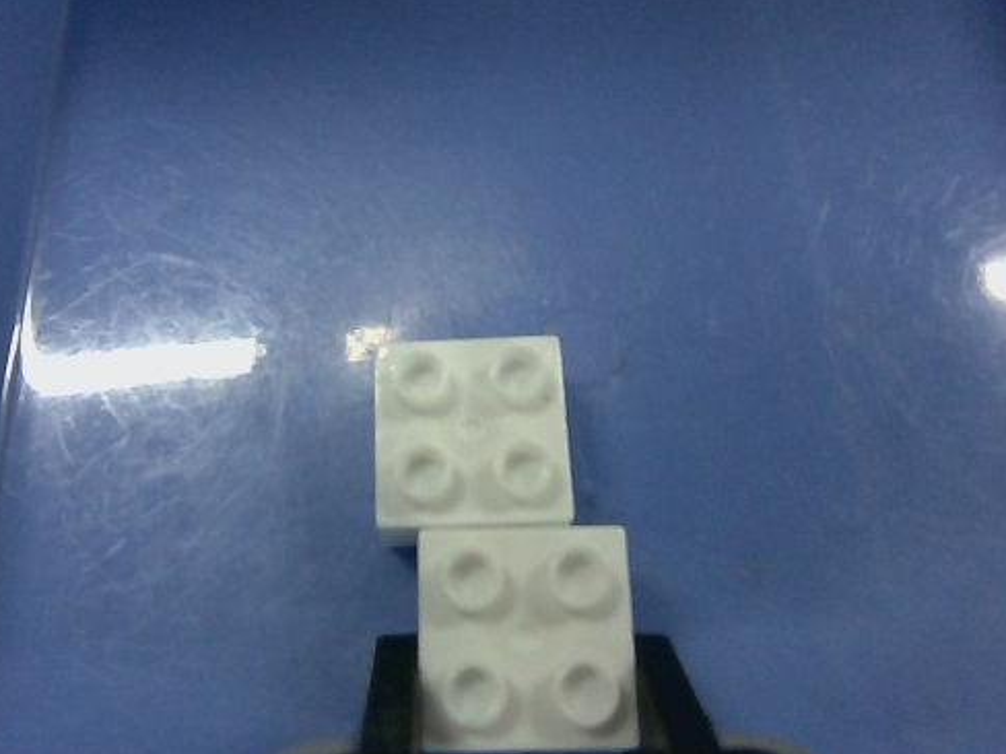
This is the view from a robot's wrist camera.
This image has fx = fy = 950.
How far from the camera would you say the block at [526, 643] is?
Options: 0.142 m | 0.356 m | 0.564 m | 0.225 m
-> 0.142 m
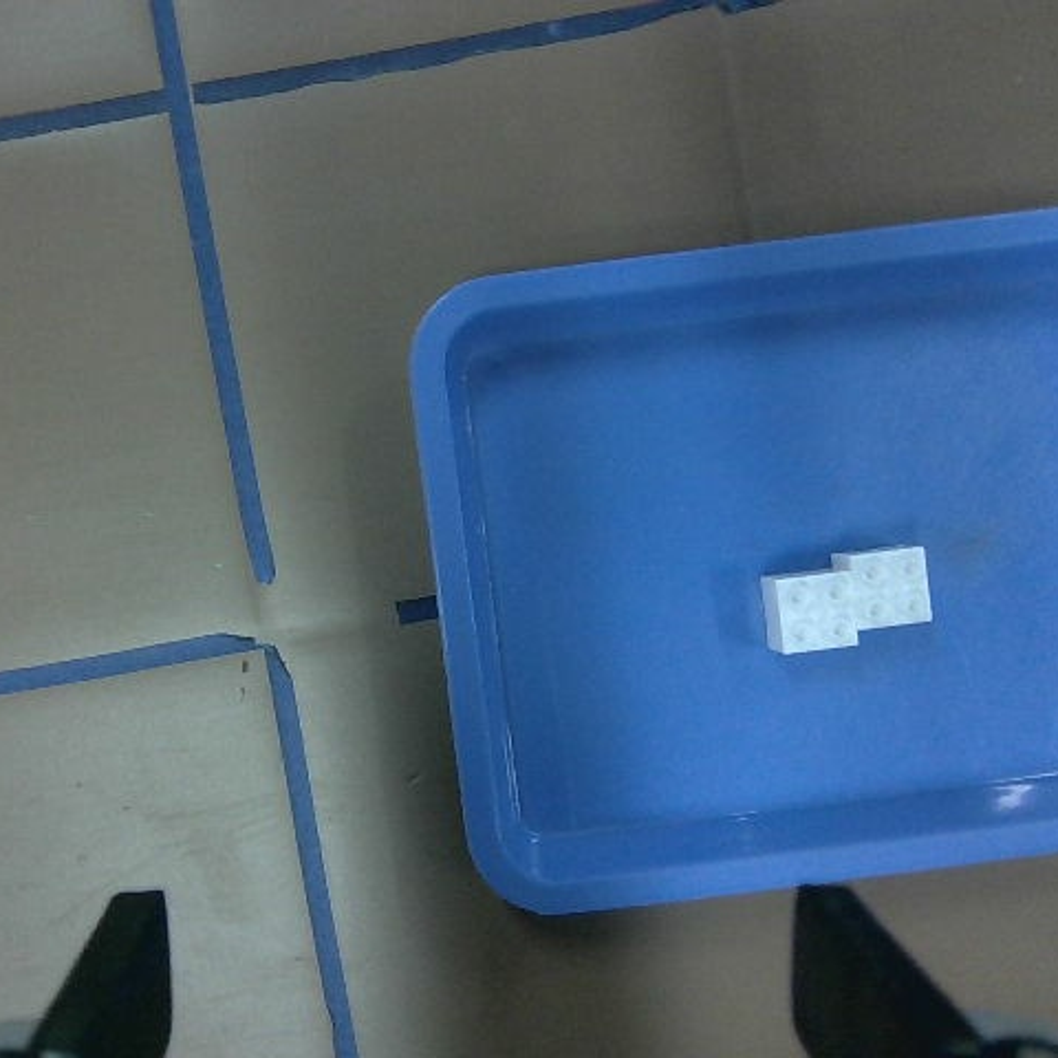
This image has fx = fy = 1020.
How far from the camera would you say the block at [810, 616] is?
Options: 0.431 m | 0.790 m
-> 0.431 m
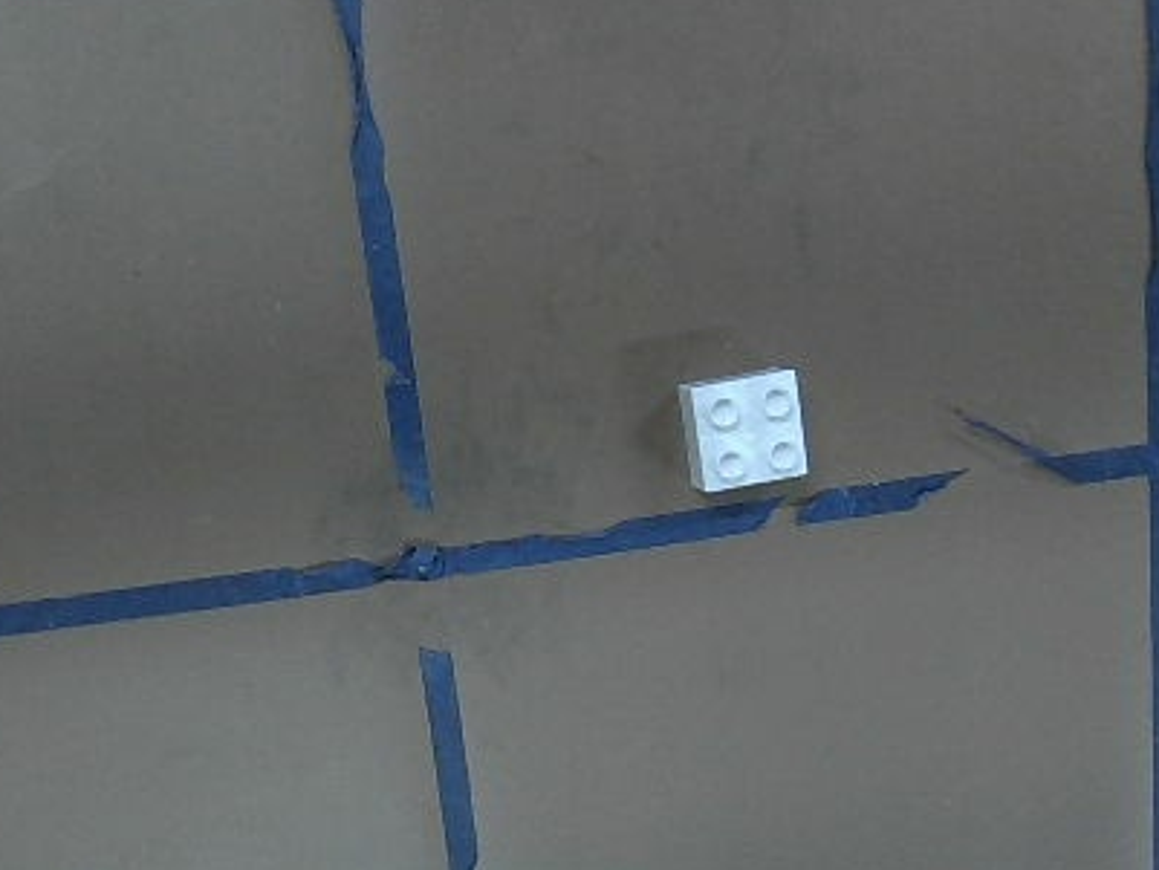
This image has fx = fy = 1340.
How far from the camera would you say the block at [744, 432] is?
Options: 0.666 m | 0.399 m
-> 0.399 m
